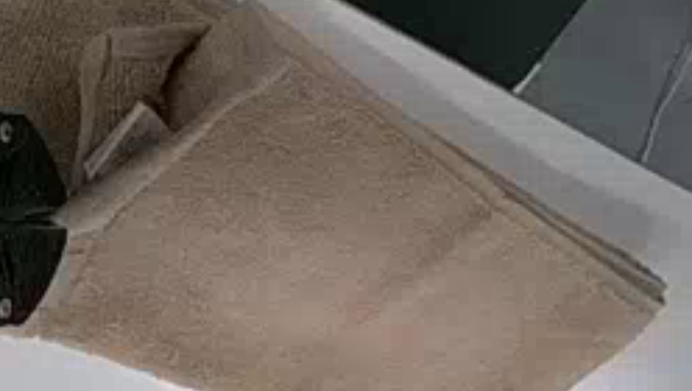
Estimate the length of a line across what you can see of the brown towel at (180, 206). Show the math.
Actual span: about 16.7 cm
Edge pixels: (84, 348), (297, 37)
Span in the image = sqrt((297 - 84)^2 + (348 - 37)^2) = 377 px
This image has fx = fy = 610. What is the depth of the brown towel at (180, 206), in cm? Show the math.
Distance = focal length * actual span / span in the image = 610 * 16.7 / 377 = 27.0 cm
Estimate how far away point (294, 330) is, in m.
0.31
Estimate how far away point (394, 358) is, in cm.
33.5
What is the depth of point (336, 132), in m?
0.26
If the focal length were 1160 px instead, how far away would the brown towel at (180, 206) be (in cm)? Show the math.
Distance = focal length * actual span / span in the image = 1160 * 16.7 / 377 = 51.4 cm
